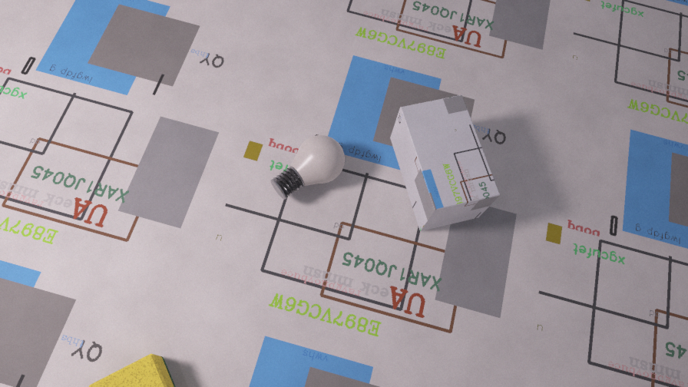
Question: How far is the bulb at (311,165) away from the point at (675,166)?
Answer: 0.428 meters.

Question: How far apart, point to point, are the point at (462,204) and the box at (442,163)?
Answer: 0.045 meters.

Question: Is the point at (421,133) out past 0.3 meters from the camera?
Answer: Yes.

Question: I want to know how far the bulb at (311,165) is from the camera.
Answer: 0.548 meters.

